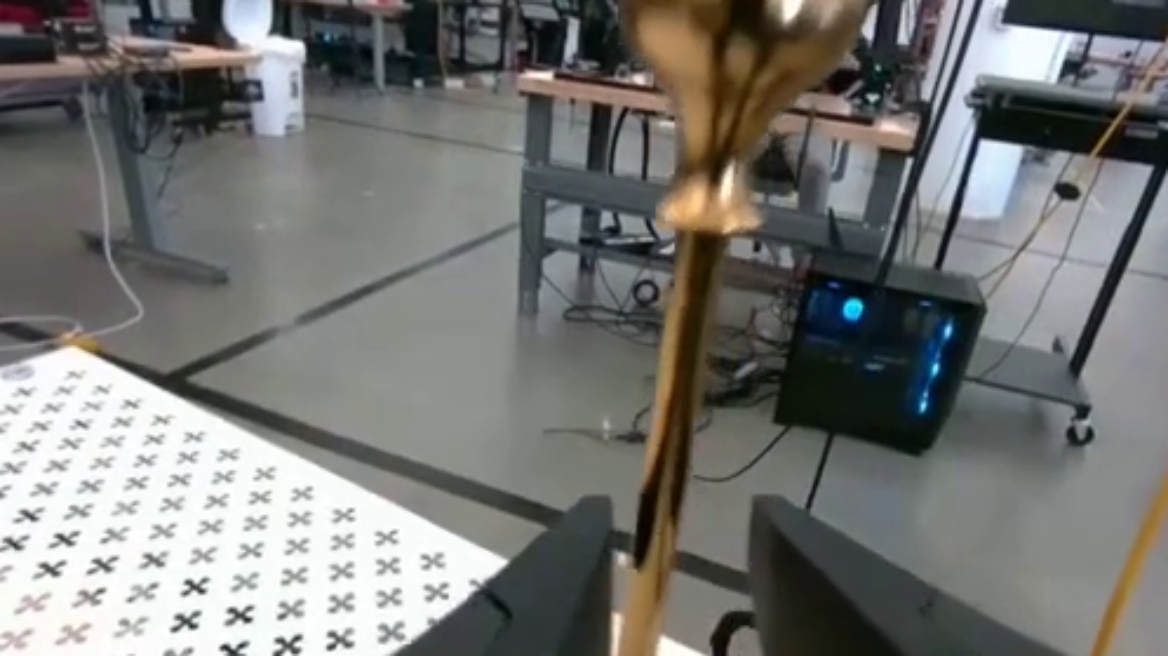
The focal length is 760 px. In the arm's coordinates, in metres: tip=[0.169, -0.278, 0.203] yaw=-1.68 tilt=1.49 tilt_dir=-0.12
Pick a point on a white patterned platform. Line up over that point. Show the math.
White patterned platform: at (95, 539)
Where the gripper would land: below the image
Offset right in the image ~ -0.137 m
Offset up in the image ~ 0.070 m
Image right, in the arm's axes = (cos(yaw), sin(yaw)) = (cos(-1.68), sin(-1.68)) = (-0.109, -0.994)
Image up, in the arm's axes = (-sin(yaw), cos(yaw)) = (0.994, -0.109)
Move = offset right * image right + offset up * image up = -0.137 * (-0.109, -0.994) + 0.070 * (0.994, -0.109) = (0.085, 0.129) m
Target = tip + move = (0.169, -0.278) + (0.085, 0.129) = (0.254, -0.149) m
Length of the move = sqrt(0.085**2 + 0.129**2) = 0.154 m
Lined up already (within 0.02 m)? 0.154 >= 0.02, so no
